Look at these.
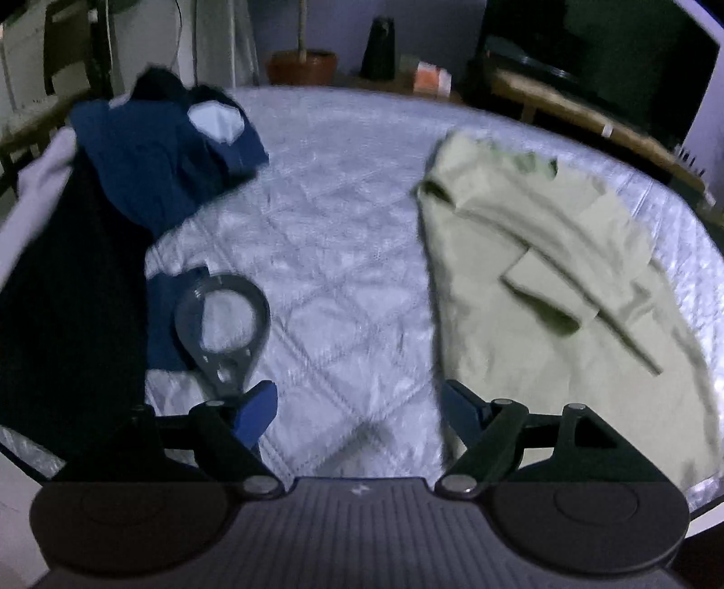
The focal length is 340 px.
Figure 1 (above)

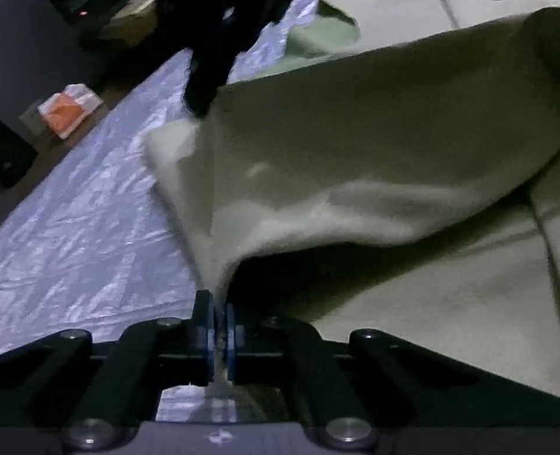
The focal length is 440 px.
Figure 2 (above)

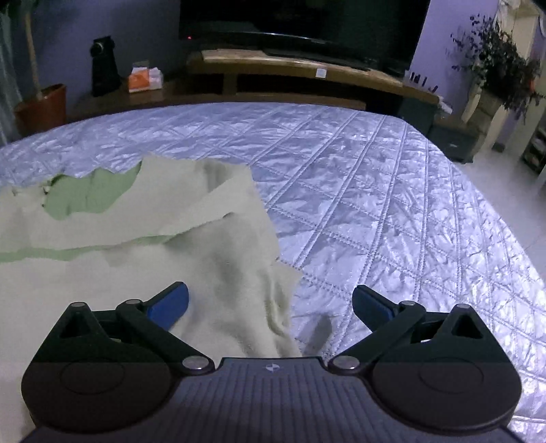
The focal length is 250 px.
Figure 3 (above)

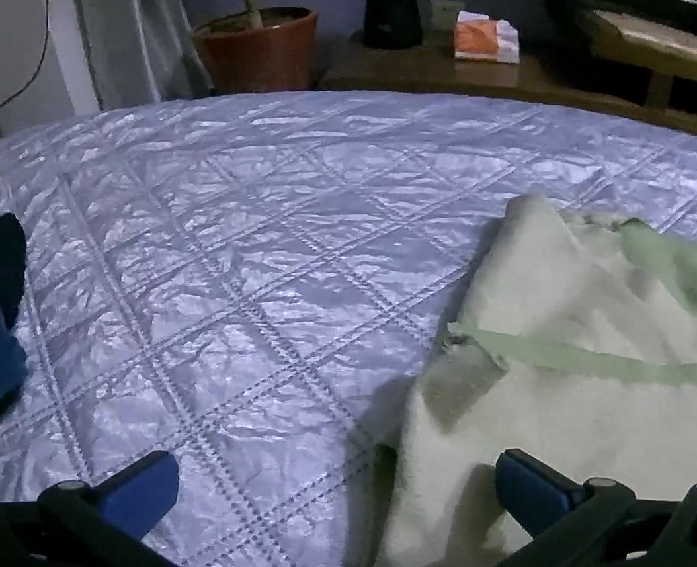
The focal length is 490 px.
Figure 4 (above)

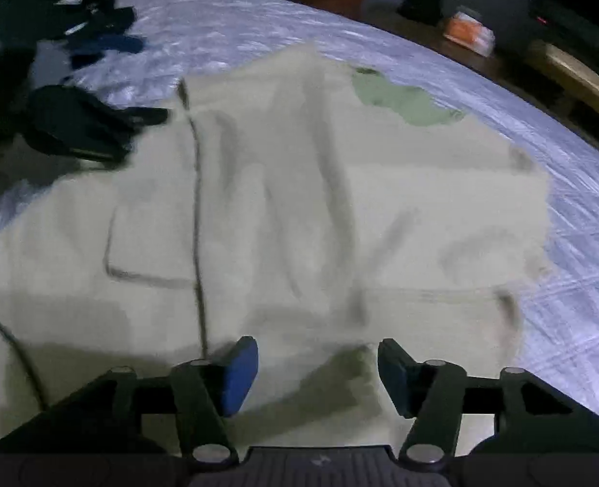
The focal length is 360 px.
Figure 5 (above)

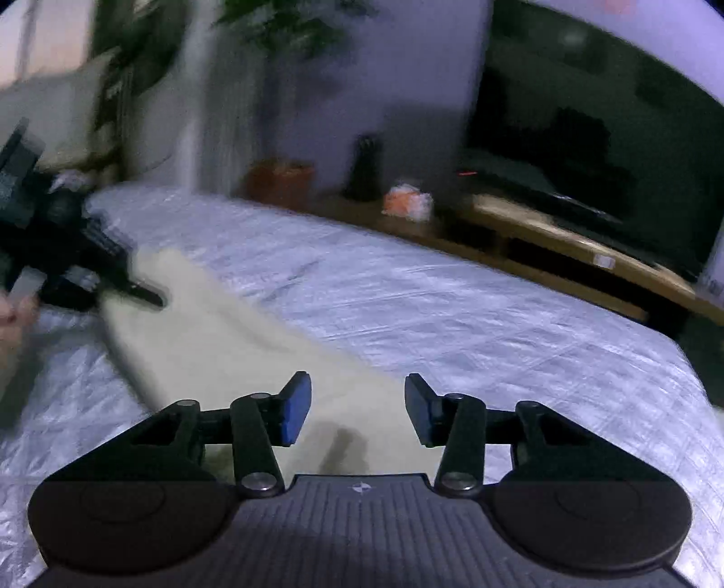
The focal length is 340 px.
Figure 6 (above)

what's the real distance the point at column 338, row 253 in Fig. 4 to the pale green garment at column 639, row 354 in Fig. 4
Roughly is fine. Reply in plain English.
The distance separating the point at column 338, row 253 in Fig. 4 and the pale green garment at column 639, row 354 in Fig. 4 is roughly 16 cm.
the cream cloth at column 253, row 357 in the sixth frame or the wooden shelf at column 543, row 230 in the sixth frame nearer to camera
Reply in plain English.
Of the cream cloth at column 253, row 357 in the sixth frame and the wooden shelf at column 543, row 230 in the sixth frame, nearest the camera position is the cream cloth.
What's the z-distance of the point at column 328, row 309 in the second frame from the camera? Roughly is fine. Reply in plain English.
Looking through the camera, the point at column 328, row 309 in the second frame is about 17 cm away.
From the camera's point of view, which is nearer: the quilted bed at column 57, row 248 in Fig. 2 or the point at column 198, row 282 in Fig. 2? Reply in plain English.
The nearer to the camera, of the quilted bed at column 57, row 248 in Fig. 2 and the point at column 198, row 282 in Fig. 2, is the point at column 198, row 282 in Fig. 2.
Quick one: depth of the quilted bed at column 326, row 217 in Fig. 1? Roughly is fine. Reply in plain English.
The quilted bed at column 326, row 217 in Fig. 1 lies at roughly 29 cm from the camera.
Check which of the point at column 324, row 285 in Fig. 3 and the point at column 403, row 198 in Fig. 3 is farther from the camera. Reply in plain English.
Between the point at column 324, row 285 in Fig. 3 and the point at column 403, row 198 in Fig. 3, the object deeper in the scene is the point at column 403, row 198 in Fig. 3.
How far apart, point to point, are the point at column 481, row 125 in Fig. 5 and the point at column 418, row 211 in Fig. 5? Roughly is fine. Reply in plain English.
The point at column 418, row 211 in Fig. 5 lies at a distance from the point at column 481, row 125 in Fig. 5 of about 18 cm.
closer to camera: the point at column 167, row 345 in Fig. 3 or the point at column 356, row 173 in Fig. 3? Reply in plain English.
Comparing how far the point at column 167, row 345 in Fig. 3 and the point at column 356, row 173 in Fig. 3 are from the camera, the nearer is the point at column 167, row 345 in Fig. 3.
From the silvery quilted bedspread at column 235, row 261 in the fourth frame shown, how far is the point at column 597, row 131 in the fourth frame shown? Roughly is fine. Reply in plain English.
The point at column 597, row 131 in the fourth frame shown lies at a distance from the silvery quilted bedspread at column 235, row 261 in the fourth frame shown of about 31 cm.
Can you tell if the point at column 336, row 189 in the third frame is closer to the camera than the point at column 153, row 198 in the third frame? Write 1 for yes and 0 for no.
0
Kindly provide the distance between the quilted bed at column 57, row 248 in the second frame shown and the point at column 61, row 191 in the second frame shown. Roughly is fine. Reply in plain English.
A straight line from the quilted bed at column 57, row 248 in the second frame shown to the point at column 61, row 191 in the second frame shown would be 8 cm long.
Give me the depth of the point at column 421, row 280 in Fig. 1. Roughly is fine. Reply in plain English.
From the lens, the point at column 421, row 280 in Fig. 1 is about 25 cm away.
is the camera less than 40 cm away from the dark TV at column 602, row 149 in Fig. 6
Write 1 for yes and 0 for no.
0
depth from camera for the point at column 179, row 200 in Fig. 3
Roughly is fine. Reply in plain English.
The distance between the camera and the point at column 179, row 200 in Fig. 3 comes out to 21 cm.
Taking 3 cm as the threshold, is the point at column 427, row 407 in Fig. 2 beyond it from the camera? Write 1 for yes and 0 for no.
1
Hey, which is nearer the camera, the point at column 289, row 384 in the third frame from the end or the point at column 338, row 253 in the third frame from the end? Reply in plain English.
Of the point at column 289, row 384 in the third frame from the end and the point at column 338, row 253 in the third frame from the end, the camera is closer to the point at column 289, row 384 in the third frame from the end.
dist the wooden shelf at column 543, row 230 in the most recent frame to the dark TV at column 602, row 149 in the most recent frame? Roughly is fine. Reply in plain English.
The real-world distance between the wooden shelf at column 543, row 230 in the most recent frame and the dark TV at column 602, row 149 in the most recent frame is approximately 31 cm.
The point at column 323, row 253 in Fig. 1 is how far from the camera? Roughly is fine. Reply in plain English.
Along the camera's viewing axis, the point at column 323, row 253 in Fig. 1 is 26 cm out.
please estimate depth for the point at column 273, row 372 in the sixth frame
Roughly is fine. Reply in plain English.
The z-distance from the camera to the point at column 273, row 372 in the sixth frame is 22 cm.
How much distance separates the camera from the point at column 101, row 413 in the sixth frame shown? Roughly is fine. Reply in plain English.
The point at column 101, row 413 in the sixth frame shown is at a depth of 19 cm.
